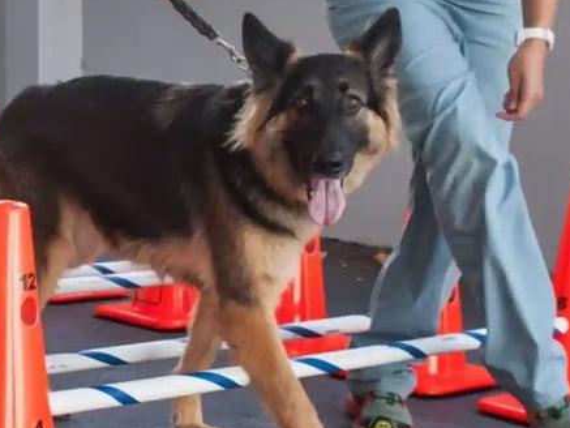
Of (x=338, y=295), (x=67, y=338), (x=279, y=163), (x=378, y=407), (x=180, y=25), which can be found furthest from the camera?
(x=180, y=25)

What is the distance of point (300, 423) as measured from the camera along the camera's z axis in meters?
2.81

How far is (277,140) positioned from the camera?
2.93m

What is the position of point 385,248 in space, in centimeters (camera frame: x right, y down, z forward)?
(47, 16, 637)

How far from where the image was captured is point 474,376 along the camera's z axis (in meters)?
4.08

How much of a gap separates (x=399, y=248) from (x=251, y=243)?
0.69 metres

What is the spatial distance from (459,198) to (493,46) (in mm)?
426

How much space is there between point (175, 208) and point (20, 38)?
16.6 feet

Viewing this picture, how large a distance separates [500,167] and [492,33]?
1.32 feet

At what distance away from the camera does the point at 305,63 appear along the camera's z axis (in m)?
2.94

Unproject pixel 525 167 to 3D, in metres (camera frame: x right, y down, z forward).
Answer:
(1.01, -0.20, 5.81)

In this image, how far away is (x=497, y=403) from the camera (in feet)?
12.4

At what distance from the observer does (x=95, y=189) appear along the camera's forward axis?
324 centimetres

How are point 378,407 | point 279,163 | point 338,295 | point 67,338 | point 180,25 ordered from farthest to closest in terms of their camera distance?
point 180,25 > point 338,295 > point 67,338 > point 378,407 > point 279,163

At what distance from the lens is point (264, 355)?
2904 mm

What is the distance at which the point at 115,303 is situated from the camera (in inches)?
200

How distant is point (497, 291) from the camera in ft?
10.0

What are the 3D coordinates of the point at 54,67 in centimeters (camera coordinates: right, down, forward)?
(-133, -84, 781)

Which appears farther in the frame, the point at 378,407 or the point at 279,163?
the point at 378,407

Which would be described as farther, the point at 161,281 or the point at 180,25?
the point at 180,25

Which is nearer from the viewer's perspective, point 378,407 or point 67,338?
point 378,407

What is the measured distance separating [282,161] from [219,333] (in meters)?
0.52

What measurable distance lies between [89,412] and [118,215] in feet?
2.09
